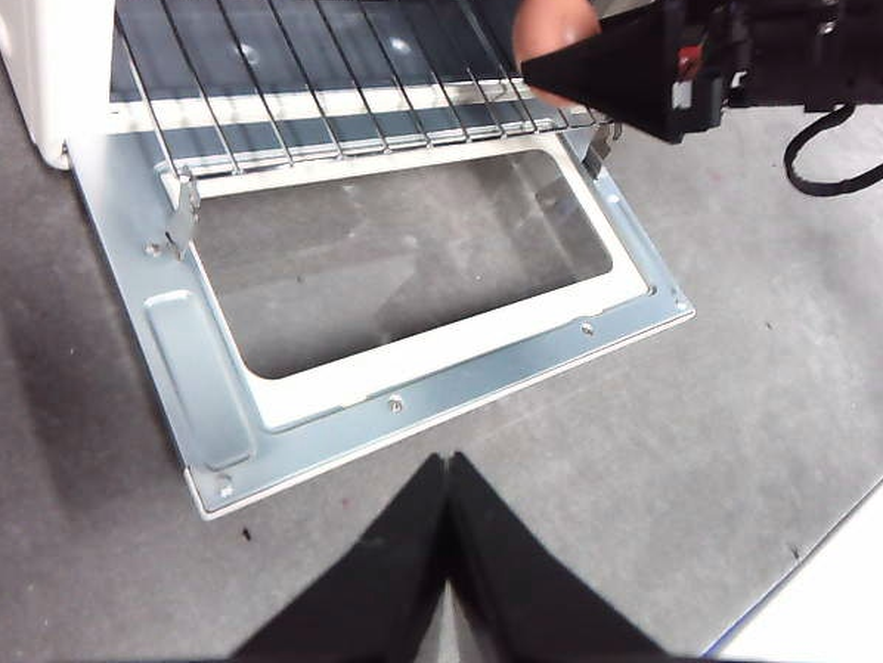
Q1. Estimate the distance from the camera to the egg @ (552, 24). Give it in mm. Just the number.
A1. 329

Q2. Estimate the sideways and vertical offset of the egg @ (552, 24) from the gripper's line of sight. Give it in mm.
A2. right: 50, up: 86

